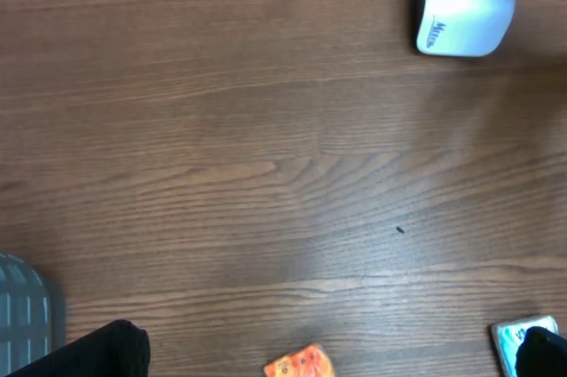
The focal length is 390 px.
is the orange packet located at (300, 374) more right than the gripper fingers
nope
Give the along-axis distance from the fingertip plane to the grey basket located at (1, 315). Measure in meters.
approx. 0.126m
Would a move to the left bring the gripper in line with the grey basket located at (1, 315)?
yep
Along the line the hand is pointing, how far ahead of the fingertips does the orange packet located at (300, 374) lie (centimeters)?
approx. 15.8cm
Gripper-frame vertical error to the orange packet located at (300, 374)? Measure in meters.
0.194m down
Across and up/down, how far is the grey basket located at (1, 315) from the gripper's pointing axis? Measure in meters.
0.217m left; 0.105m down
